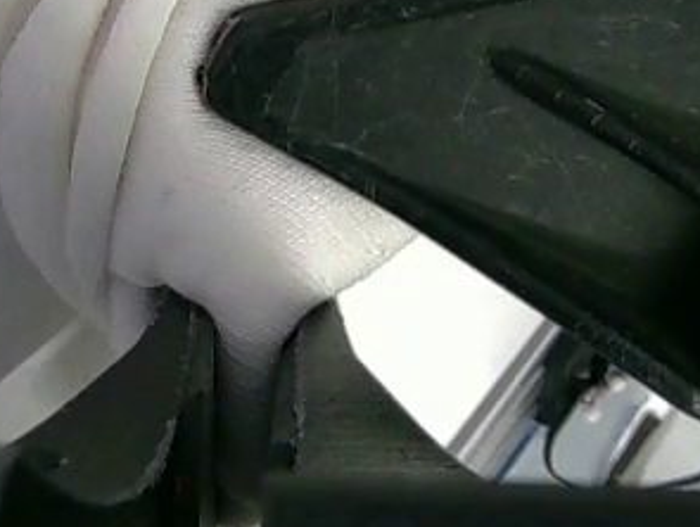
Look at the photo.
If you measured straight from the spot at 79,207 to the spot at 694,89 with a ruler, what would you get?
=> 3.1 inches
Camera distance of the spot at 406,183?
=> 4.5 inches
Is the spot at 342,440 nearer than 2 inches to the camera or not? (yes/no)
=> no
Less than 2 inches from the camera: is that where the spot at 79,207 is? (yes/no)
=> no
